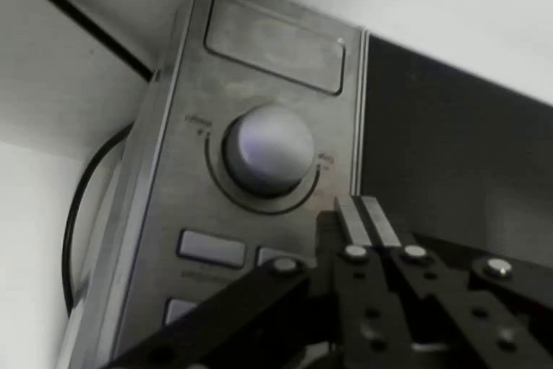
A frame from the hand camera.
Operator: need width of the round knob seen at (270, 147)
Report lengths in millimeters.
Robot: 33
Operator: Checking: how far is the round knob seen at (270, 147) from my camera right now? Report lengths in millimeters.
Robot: 170
